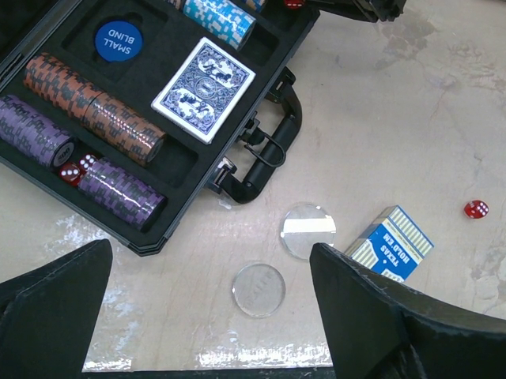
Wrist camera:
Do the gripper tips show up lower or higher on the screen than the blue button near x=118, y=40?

The gripper tips are lower in the picture.

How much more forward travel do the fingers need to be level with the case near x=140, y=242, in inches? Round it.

Roughly 4 in.

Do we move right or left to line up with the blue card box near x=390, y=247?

Right, judging by the image.

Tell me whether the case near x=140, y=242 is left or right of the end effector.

I'd say left.

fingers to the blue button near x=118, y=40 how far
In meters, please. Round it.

I'd put it at 0.30 m.

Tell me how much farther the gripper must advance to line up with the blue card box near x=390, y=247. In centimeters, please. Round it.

It's 13 cm.

